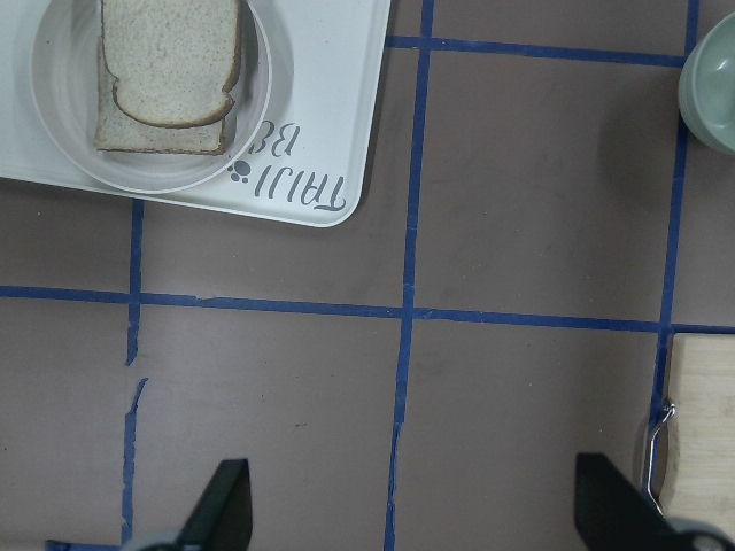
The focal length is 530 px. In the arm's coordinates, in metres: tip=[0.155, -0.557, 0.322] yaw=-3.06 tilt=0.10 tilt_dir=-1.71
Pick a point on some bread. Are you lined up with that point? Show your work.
Bread: at (172, 51)
Going straight down, the gripper lands at: (376, 335)
Gap right in the picture ≈ -0.158 m
Gap up in the picture ≈ 0.236 m
Picture right, in the arm's axes = (cos(yaw), sin(yaw)) = (cos(-3.06), sin(-3.06)) = (-0.997, -0.082)
Picture up, in the arm's axes = (-sin(yaw), cos(yaw)) = (0.082, -0.997)
Move = gap right × picture right + gap up × picture up = -0.158 × (-0.997, -0.082) + 0.236 × (0.082, -0.997) = (0.177, -0.222) m
Goal = tip + move = (0.155, -0.557) + (0.177, -0.222) = (0.332, -0.779) m
Length of the move = √(0.177² + (-0.222)²) = 0.284 m
Lined up (within 0.02 m)? 0.284 ≥ 0.02, so no
